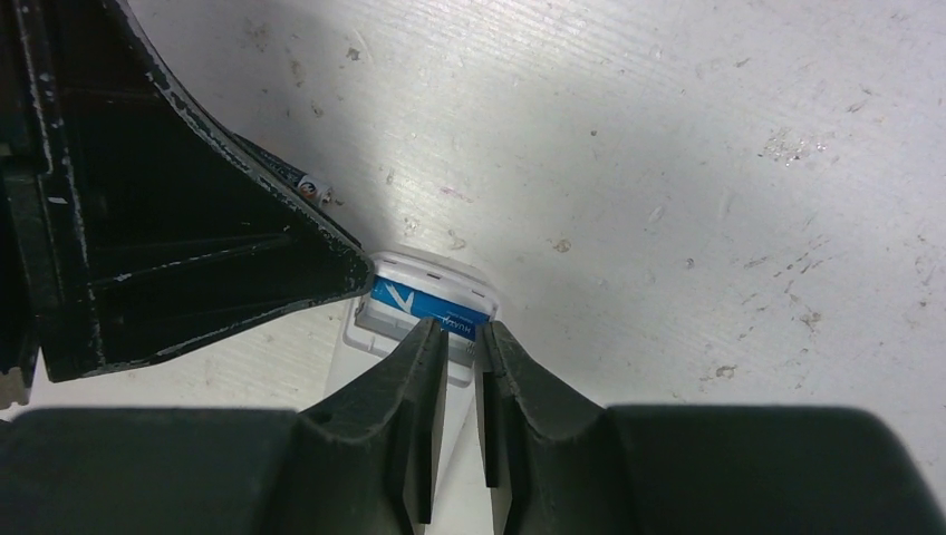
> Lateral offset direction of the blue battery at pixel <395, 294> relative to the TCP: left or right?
Left.
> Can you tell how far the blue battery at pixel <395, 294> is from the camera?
About 17.0cm.
